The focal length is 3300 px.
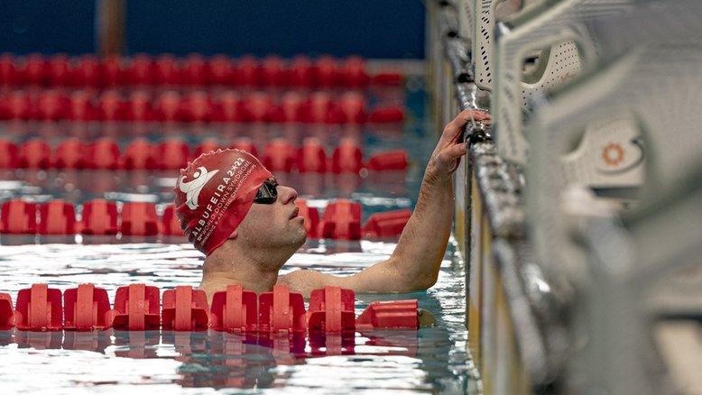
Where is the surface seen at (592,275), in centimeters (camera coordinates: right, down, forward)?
(37, 12, 509)

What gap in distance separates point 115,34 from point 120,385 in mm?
21260

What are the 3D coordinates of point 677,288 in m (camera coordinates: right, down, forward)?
(0.85, 0.24, 8.64)

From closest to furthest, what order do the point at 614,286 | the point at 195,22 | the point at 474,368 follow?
the point at 614,286 → the point at 474,368 → the point at 195,22

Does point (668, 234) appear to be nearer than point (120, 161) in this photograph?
Yes

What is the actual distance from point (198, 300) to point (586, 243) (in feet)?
18.1

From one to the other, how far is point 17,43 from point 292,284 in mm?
20351

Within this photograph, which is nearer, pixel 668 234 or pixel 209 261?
pixel 668 234

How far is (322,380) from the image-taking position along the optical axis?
30.4 feet

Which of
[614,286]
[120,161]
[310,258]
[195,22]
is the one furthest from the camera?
[195,22]

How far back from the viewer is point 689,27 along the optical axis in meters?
6.14

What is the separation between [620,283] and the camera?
482 cm

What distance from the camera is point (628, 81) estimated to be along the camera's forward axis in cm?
628

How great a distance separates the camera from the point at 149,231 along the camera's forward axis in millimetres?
15140

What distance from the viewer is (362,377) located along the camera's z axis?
934 cm

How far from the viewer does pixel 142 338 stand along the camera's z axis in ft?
34.6

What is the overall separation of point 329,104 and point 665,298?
15.6 meters

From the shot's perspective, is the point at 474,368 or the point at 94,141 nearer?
the point at 474,368

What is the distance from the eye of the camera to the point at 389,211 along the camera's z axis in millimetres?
16110

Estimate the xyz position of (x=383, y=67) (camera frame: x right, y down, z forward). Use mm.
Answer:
(304, -1204, 30466)

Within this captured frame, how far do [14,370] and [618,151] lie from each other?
1.90 m

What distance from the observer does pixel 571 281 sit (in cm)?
661

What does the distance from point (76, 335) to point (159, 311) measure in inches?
13.3
